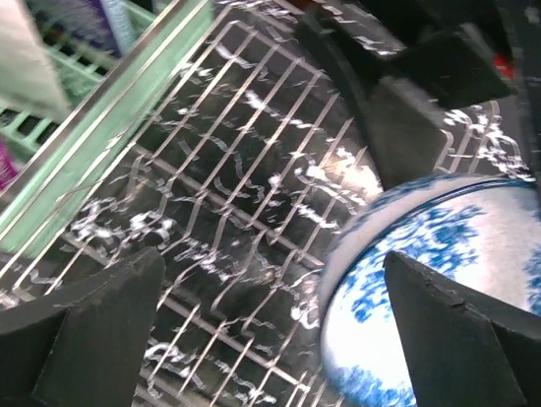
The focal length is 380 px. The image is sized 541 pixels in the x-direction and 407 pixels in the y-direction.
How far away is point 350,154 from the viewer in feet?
1.482

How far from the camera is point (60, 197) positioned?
13.96 inches

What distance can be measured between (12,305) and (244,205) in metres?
0.242

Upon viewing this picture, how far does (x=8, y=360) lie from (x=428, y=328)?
10.1 cm

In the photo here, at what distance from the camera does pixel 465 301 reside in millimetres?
94

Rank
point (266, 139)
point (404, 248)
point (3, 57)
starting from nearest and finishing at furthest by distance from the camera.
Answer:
point (404, 248), point (3, 57), point (266, 139)

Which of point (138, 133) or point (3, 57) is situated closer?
point (3, 57)

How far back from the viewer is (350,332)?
0.167m

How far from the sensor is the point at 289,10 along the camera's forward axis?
49.5 centimetres

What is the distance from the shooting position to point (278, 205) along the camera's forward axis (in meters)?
0.424

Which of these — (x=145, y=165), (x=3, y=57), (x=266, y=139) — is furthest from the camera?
(x=266, y=139)

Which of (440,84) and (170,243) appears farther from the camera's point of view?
(170,243)

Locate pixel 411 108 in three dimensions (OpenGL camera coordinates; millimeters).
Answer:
(65, 43, -174)

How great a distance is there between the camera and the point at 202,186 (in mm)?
419

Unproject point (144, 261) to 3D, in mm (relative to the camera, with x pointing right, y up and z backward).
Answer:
(-42, -19, -127)

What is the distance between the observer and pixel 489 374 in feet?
0.256

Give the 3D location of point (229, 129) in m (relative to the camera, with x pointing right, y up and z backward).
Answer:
(-0.046, 0.084, -0.441)

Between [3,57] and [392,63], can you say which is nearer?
[392,63]

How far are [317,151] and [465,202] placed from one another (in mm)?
300

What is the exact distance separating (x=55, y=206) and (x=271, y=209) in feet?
0.689

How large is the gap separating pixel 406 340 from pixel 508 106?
1.617 ft

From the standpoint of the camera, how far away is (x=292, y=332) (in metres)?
0.390

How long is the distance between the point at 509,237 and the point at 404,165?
0.054 metres
